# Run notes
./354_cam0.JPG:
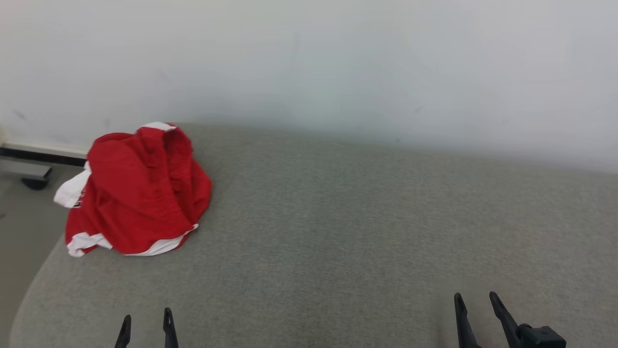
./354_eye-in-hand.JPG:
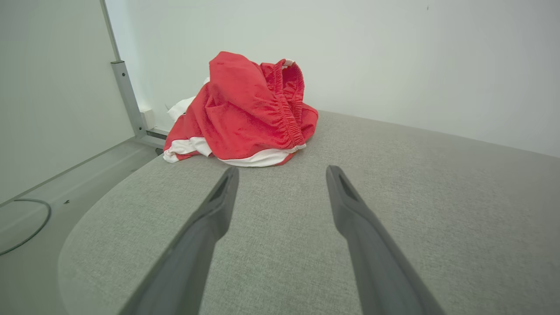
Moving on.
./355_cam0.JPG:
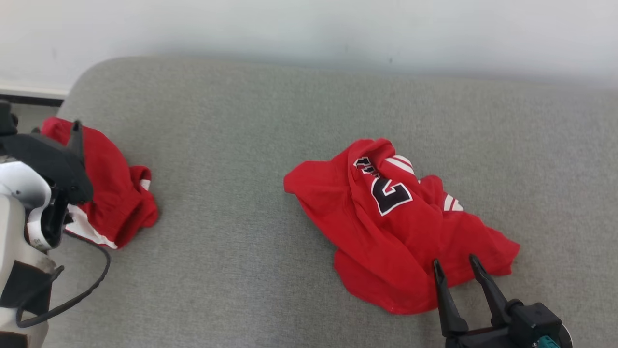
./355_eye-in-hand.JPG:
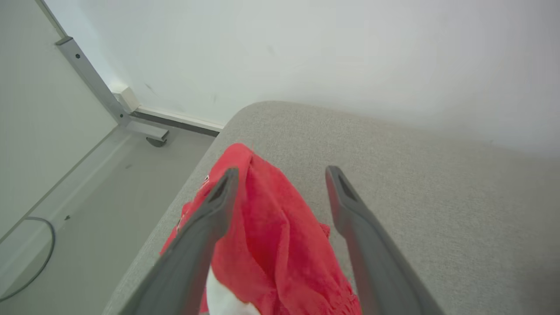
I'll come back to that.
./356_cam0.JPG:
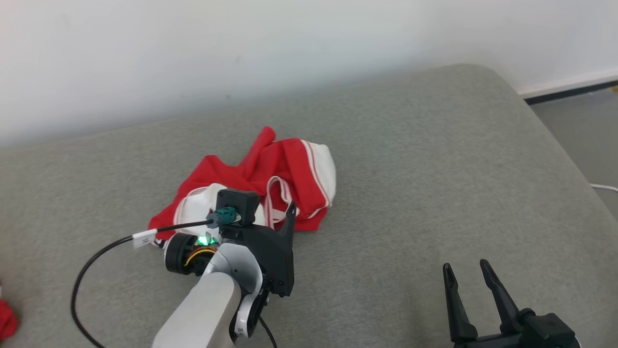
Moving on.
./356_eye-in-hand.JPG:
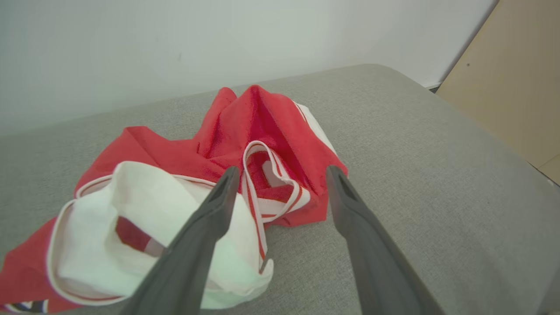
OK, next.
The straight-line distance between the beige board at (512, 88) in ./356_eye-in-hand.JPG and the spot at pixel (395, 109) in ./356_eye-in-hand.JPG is 37 in.
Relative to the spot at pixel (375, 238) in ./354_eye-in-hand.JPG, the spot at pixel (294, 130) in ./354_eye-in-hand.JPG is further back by 9 in.
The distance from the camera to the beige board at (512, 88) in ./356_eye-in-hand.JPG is 34 in.
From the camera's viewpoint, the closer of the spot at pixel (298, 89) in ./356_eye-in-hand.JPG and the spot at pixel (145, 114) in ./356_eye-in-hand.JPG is the spot at pixel (145, 114) in ./356_eye-in-hand.JPG.
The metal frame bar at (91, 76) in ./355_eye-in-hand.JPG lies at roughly 25 in from the camera.
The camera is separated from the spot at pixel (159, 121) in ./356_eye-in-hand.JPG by 11 in.
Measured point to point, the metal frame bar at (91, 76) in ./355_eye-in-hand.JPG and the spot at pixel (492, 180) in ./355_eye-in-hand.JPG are 39 in apart.
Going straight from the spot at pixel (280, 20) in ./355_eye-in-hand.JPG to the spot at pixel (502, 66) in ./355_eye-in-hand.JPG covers 17 in.
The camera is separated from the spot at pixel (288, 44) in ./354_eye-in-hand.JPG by 25 in.
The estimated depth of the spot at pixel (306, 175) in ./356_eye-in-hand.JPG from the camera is 7 in.
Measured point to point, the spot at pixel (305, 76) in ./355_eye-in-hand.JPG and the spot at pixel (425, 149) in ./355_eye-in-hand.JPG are 12 in apart.
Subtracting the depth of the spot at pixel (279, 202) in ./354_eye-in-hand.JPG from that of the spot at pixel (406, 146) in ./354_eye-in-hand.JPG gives 4 in.
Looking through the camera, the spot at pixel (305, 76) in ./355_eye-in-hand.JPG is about 20 in away.
